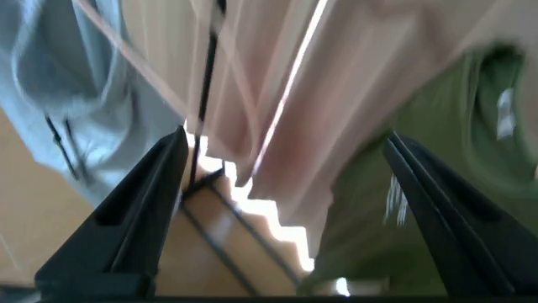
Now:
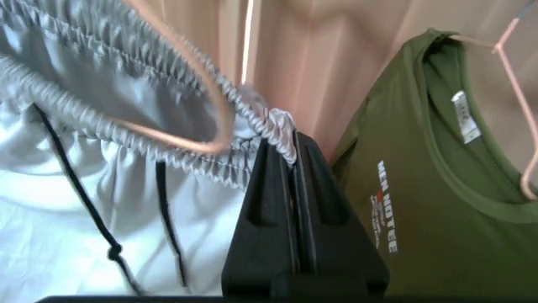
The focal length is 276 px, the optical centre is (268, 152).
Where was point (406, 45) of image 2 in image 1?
[468, 50]
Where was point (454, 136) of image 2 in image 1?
[489, 131]
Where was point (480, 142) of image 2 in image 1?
[512, 137]
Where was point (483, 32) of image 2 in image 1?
out of view
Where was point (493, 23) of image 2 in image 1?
out of view
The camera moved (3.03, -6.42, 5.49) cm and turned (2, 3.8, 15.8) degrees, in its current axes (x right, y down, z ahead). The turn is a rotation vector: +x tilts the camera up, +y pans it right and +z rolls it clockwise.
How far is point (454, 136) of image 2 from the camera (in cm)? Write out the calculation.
Match in image 1: (489, 131)
Lens distortion: small
Corrected for the turn = (489, 131) rotated by (-2, -3.8, -15.8) degrees = (448, 88)
Shift in y = 88 - 136 = -48 px
Pixels from centre = 88 - 152 = -64 px
Depth = (focal length * move down - pixels from centre * move ahead) / shift = (276 * (-6.42) - (-64) * 5.49) / (-48) = (-1771.92 - (-351.36)) / (-48) = -1420.56 / (-48) = 29.6 cm
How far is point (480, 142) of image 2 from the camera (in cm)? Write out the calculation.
Match in image 1: (512, 137)
Lens distortion: small
Corrected for the turn = (512, 137) rotated by (-2, -3.8, -15.8) degrees = (469, 87)
Shift in y = 87 - 142 = -55 px
Pixels from centre = 87 - 152 = -65 px
Depth = (focal length * move down - pixels from centre * move ahead) / shift = (276 * (-6.42) - (-65) * 5.49) / (-55) = (-1771.92 - (-356.85)) / (-55) = -1415.07 / (-55) = 25.7 cm
